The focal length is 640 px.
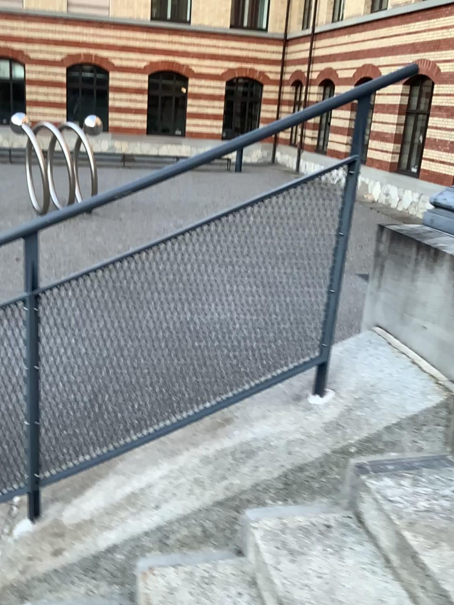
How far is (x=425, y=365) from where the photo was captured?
2.14 metres

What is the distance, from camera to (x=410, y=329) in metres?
2.26

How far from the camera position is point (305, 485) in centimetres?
192

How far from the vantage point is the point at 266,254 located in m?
1.98

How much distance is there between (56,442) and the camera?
205 cm

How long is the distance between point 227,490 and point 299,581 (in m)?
0.37

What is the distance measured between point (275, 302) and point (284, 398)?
44 centimetres

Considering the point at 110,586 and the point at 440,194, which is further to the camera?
the point at 440,194

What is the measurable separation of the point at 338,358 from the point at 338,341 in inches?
5.0

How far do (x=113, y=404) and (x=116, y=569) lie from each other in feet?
1.59

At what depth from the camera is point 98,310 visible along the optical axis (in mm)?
1928

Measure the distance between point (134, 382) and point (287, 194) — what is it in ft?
2.47

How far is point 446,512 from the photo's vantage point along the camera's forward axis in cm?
174

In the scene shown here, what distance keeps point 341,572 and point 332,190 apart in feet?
3.54

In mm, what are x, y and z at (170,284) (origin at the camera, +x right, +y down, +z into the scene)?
(-171, -56, 1945)

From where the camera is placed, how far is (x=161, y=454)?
219cm

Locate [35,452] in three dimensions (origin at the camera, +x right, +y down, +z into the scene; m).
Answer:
(-0.61, 0.47, 2.02)

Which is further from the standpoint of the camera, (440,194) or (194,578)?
(440,194)

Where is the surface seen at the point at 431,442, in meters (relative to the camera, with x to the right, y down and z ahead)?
(0.63, 0.43, 1.97)

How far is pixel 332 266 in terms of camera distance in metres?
2.04
